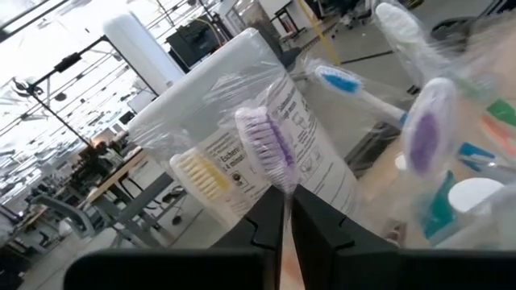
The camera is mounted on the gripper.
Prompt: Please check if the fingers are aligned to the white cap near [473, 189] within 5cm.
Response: No.

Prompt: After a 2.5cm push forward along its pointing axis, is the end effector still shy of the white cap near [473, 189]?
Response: No.

